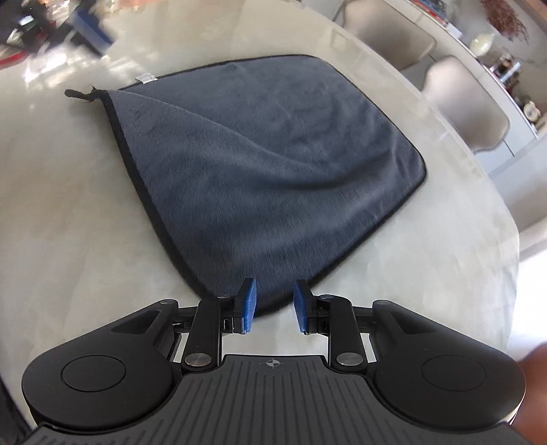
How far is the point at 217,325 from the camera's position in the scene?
0.250ft

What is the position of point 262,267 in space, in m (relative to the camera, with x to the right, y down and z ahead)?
(-0.010, 0.028, 0.180)

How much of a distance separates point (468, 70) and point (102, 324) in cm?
136.3

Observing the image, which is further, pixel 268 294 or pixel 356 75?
pixel 356 75

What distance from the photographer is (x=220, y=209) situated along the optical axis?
18.7 centimetres

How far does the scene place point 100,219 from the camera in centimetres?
15.1

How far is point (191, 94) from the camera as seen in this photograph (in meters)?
0.225

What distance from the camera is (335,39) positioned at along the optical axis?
44.9 centimetres

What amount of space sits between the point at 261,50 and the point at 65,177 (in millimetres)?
312

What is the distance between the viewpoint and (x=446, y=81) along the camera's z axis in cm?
78.2

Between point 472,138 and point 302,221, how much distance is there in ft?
3.656

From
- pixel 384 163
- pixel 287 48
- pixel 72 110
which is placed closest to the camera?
pixel 72 110

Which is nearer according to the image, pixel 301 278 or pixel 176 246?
pixel 176 246

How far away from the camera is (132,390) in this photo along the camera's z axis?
39mm

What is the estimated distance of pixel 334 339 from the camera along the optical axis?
6.7 centimetres

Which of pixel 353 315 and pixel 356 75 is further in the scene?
pixel 356 75

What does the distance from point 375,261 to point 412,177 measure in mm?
145

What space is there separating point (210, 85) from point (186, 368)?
26.9 cm

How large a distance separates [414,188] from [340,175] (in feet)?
0.390

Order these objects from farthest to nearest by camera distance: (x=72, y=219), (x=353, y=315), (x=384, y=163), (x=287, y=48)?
1. (x=287, y=48)
2. (x=384, y=163)
3. (x=72, y=219)
4. (x=353, y=315)

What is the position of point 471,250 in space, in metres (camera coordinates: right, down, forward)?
(0.294, 0.034, 0.302)

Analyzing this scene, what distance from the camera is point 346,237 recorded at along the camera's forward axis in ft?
0.698

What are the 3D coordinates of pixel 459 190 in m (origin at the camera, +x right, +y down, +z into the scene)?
(0.316, -0.065, 0.357)
